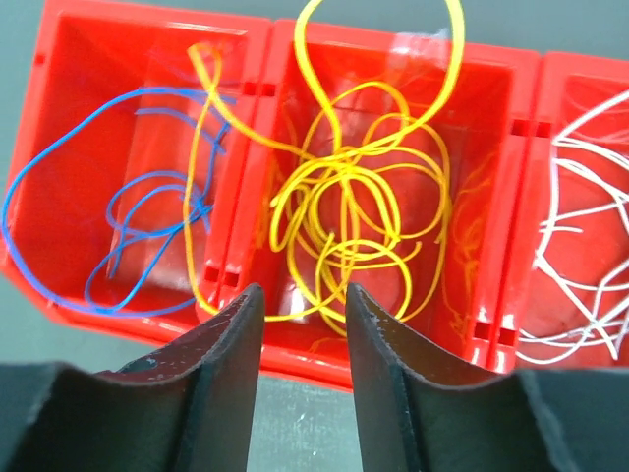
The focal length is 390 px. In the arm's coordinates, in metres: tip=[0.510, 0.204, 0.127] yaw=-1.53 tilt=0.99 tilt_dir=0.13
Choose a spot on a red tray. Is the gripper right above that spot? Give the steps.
Red tray: at (511, 147)
Going straight down, the gripper lands at: (327, 287)
Gap right in the picture ≈ 0.086 m
Gap up in the picture ≈ 0.061 m
Picture right, in the arm's axes = (cos(yaw), sin(yaw)) = (cos(-1.53), sin(-1.53)) = (0.041, -0.999)
Picture up, in the arm's axes = (-sin(yaw), cos(yaw)) = (0.999, 0.041)
Move = gap right × picture right + gap up × picture up = 0.086 × (0.041, -0.999) + 0.061 × (0.999, 0.041) = (0.064, -0.083) m
Target = tip + move = (0.510, 0.204) + (0.064, -0.083) = (0.574, 0.121) m
Length of the move = √(0.064² + (-0.083)²) = 0.105 m
Lined up (within 0.02 m)? 0.105 ≥ 0.02, so no
